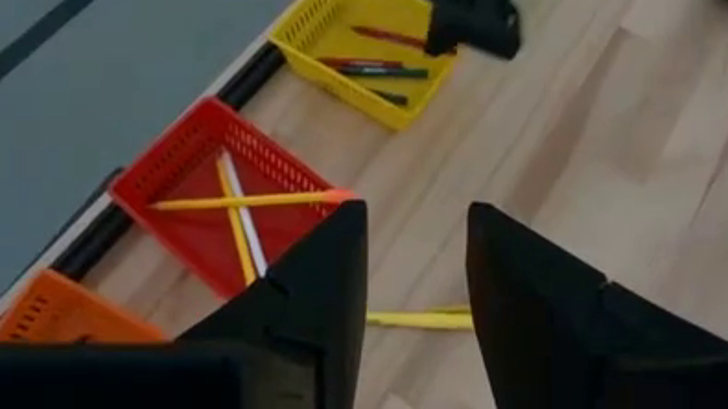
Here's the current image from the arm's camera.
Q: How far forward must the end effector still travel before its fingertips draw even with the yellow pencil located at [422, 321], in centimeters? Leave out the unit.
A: 28.6
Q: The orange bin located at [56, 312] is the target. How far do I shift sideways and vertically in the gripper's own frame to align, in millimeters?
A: left by 249, down by 223
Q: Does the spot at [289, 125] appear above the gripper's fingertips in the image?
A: yes
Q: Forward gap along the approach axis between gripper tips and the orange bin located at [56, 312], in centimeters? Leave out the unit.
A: 27.4
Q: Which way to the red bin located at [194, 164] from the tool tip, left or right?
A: left
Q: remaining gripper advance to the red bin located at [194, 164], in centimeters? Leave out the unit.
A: 37.7
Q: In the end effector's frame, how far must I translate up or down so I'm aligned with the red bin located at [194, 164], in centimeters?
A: down by 14.7
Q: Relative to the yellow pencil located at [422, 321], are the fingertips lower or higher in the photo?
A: higher
